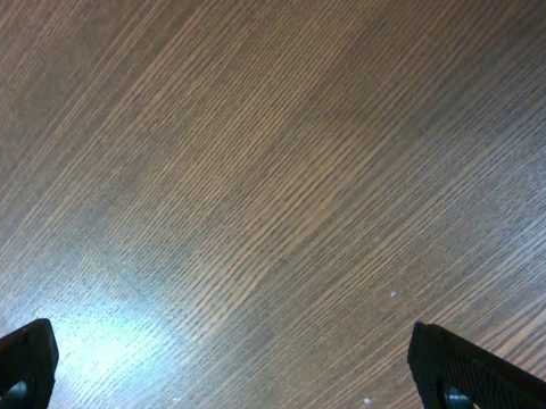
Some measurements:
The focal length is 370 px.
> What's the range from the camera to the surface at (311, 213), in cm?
It's 22.5 centimetres away.
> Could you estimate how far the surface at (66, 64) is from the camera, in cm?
The surface at (66, 64) sits about 23.3 centimetres away.
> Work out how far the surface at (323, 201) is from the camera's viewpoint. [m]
The surface at (323, 201) sits about 0.223 metres away.
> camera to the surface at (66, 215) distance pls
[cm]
Roughly 24.0 centimetres.
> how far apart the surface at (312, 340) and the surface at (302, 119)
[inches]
About 5.3 inches, straight-line.
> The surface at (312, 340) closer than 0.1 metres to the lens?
nope
